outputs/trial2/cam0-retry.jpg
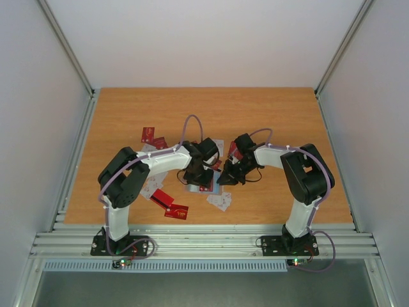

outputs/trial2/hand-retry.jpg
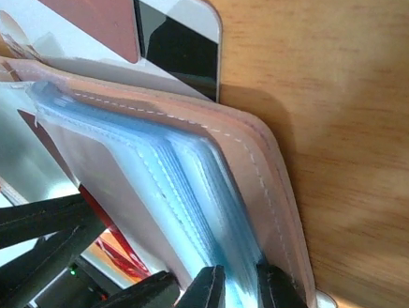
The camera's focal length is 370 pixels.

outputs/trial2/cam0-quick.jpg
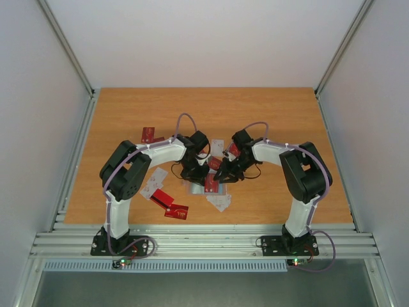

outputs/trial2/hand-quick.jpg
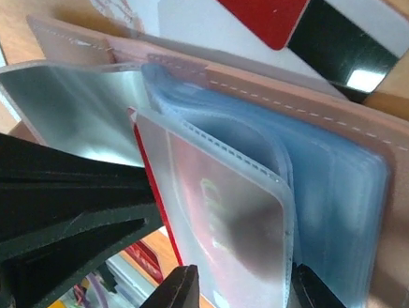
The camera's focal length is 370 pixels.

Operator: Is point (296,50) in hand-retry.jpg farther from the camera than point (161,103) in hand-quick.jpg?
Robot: No
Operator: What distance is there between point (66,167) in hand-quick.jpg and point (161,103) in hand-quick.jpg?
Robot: 4.1 centimeters
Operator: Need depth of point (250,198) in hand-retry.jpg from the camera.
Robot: 7.2 centimeters
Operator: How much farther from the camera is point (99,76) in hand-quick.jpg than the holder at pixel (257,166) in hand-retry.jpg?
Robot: 5.4 centimeters
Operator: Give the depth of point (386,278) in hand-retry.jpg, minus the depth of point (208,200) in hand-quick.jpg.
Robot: -2.9 centimeters
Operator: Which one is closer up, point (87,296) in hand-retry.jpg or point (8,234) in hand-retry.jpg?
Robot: Point (8,234) in hand-retry.jpg
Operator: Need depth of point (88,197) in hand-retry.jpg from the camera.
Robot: 13.4 centimeters
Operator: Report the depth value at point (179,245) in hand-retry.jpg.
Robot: 10.2 centimeters
